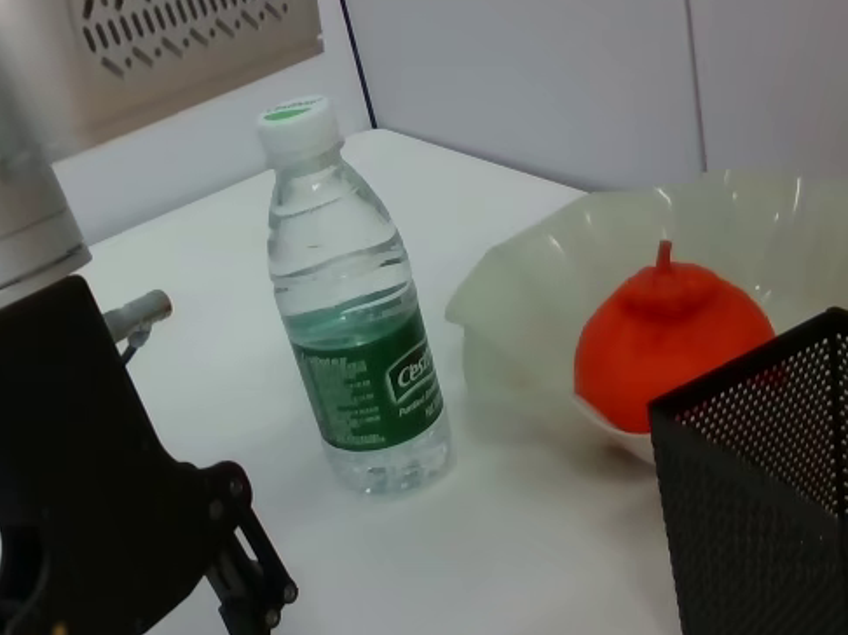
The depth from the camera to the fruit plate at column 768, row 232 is 52.2 cm.
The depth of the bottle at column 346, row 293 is 43.2 cm.
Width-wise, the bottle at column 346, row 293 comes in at 5.8 cm.
